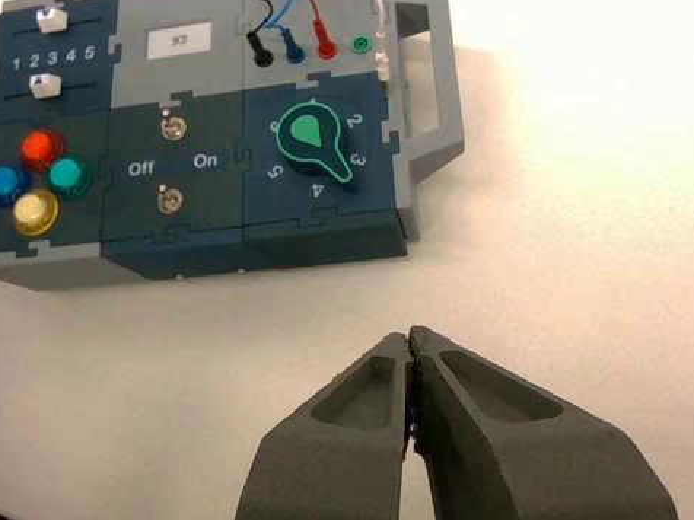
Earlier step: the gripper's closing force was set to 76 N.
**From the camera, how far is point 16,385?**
~49.7 centimetres.

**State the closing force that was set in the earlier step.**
76 N

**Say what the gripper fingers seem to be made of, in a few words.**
Dark, matte plastic or rubber

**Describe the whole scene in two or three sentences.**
A dark blue and grey control panel with coloured buttons, sliders, toggle switches, a green-edged rotary knob and plugged-in cables sits on a pale surface. A dark two-fingered gripper points toward it from the bottom of the view, with empty surface in between.

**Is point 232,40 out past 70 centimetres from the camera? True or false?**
False.

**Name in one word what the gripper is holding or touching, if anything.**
Nothing

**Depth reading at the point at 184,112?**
~43.7 centimetres.

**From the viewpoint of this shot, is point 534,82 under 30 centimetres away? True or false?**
False.

